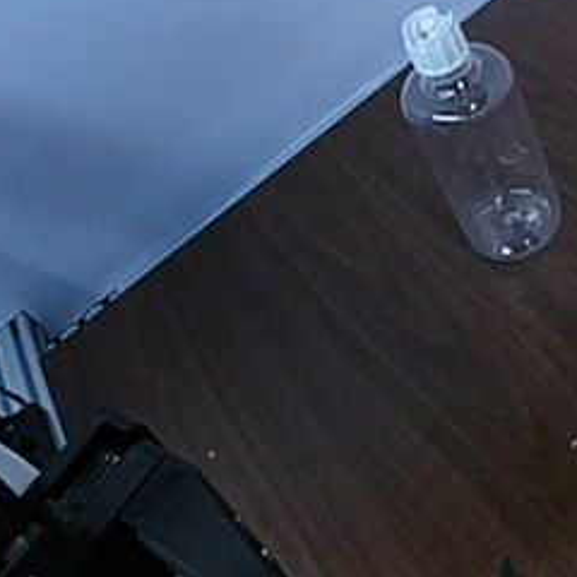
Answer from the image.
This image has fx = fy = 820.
Of the taller plain bottle located at <462, 104> and the white cap located at <436, 44>, the smaller one in real life is the white cap.
Answer: to be horizontally centred in the photo, the white cap located at <436, 44> moves left.
To get to the spot where the white cap located at <436, 44> is, the taller plain bottle located at <462, 104> should go, by the camera's axes, 0.019 m left, 0.030 m up and 0.018 m back.
